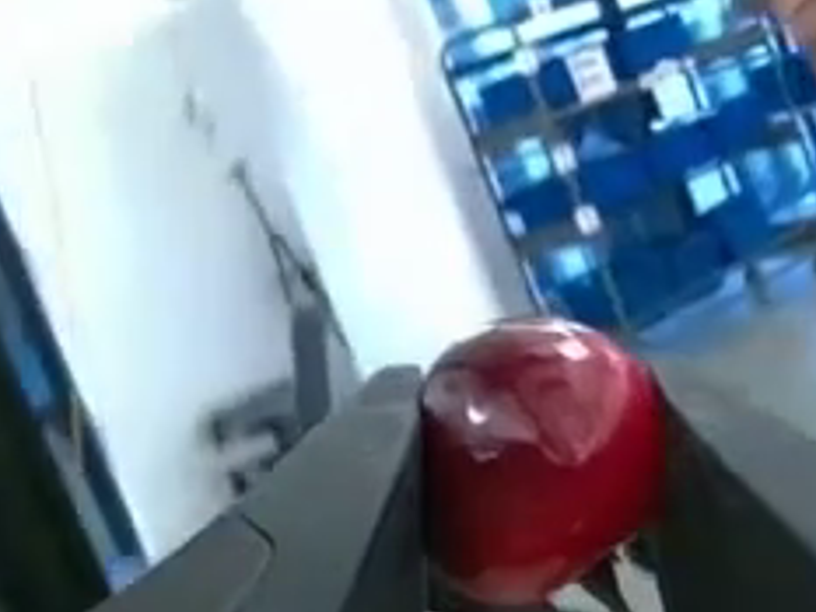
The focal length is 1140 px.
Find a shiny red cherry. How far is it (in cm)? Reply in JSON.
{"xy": [537, 452], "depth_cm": 9.1}
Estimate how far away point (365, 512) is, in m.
0.074
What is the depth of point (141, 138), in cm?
439.0
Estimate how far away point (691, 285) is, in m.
4.687
